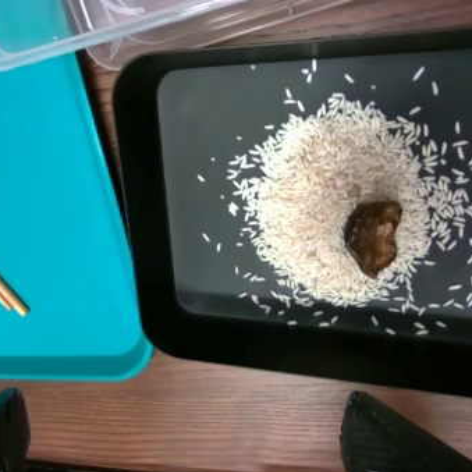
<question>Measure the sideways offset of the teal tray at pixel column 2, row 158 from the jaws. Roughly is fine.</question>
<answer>left by 0.13 m</answer>
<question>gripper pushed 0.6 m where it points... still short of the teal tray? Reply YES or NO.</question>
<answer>NO</answer>
